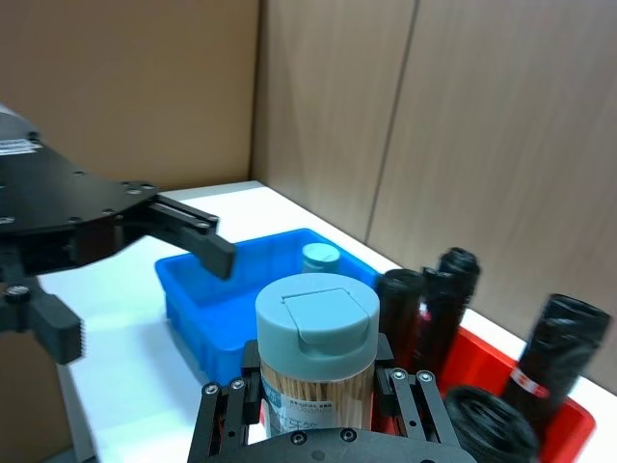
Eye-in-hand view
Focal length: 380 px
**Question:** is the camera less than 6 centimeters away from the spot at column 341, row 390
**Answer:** no

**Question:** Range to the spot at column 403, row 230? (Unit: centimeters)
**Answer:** Its depth is about 64.2 centimeters.

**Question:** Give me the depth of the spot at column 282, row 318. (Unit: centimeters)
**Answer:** Approximately 12.8 centimeters.

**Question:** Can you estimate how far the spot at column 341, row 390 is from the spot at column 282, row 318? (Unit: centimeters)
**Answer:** Around 3.3 centimeters.

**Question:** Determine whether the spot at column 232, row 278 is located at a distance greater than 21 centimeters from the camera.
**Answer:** yes

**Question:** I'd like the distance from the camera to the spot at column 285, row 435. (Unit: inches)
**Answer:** I'd estimate 4.4 inches.

